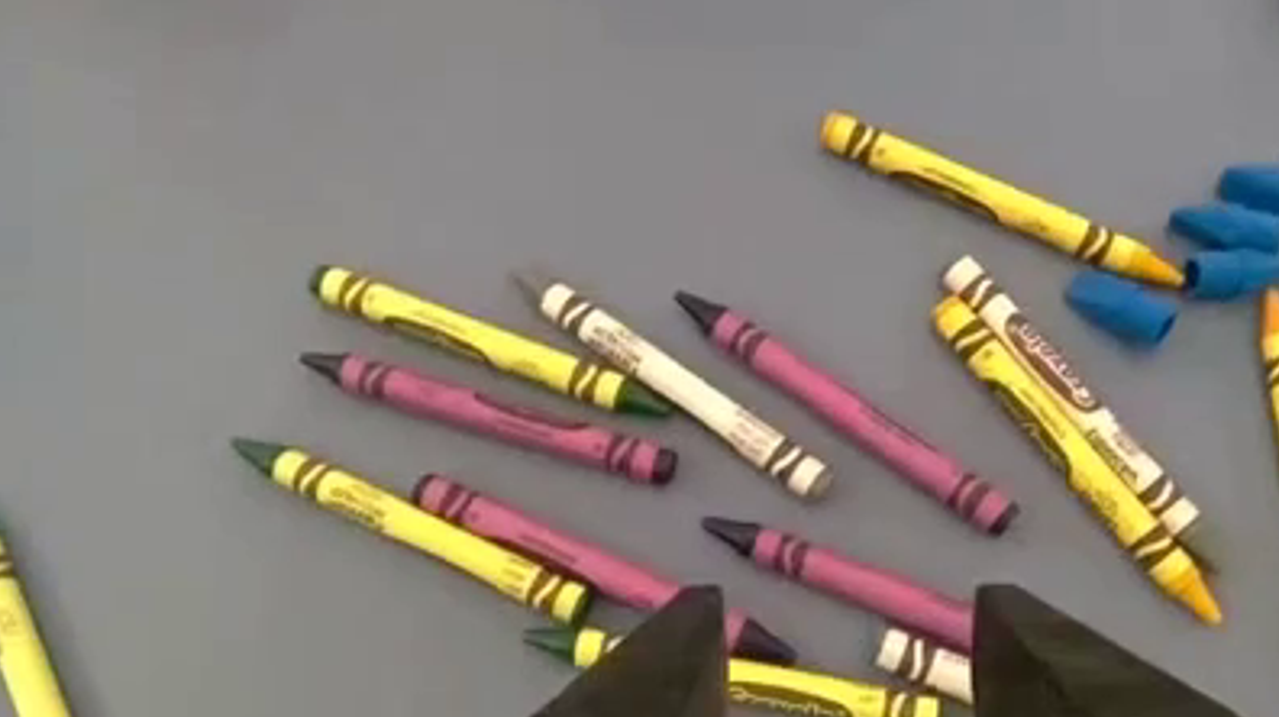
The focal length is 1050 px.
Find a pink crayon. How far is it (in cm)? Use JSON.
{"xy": [738, 337], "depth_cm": 24.4}
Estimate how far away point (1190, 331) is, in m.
0.243
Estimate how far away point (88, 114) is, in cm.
27.2
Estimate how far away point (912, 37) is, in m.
0.268
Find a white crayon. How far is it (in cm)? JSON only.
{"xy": [573, 311], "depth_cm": 24.8}
